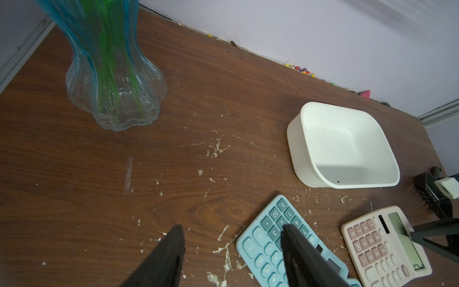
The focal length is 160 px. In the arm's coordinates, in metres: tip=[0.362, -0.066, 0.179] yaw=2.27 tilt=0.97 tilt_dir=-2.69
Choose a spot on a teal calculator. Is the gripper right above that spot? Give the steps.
Teal calculator: pixel (270, 238)
Going straight down, the gripper lands at: (192, 229)
Gap right in the image ≈ 0.117 m
Gap up in the image ≈ -0.013 m
Image right, in the arm's axes = (cos(yaw), sin(yaw)) = (cos(2.27), sin(2.27)) = (-0.644, 0.765)
Image up, in the arm's axes = (-sin(yaw), cos(yaw)) = (-0.765, -0.644)
Move = gap right × image right + gap up × image up = 0.117 × (-0.644, 0.765) + (-0.013) × (-0.765, -0.644) = (-0.065, 0.098) m
New position = tip + move = (0.362, -0.066) + (-0.065, 0.098) = (0.297, 0.032) m
Length of the move = √((-0.065)² + 0.098²) = 0.118 m
Lined up (within 0.02 m)? 0.118 ≥ 0.02, so no
